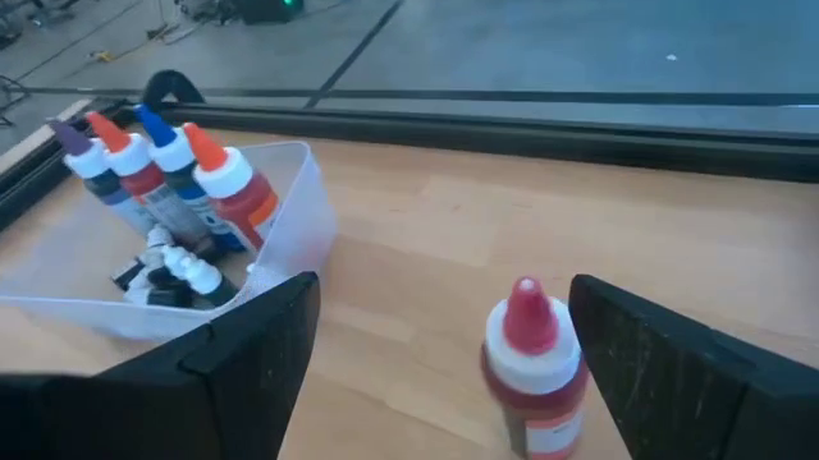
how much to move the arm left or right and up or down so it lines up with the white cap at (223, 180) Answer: Left 111 mm, up 2 mm.
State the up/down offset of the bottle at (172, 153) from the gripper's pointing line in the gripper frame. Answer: Up 10 mm.
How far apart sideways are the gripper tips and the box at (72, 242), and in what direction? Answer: Left 331 mm.
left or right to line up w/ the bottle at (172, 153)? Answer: Left.
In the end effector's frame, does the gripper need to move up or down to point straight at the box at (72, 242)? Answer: Down.
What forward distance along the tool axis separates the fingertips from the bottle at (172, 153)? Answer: Around 160 mm.
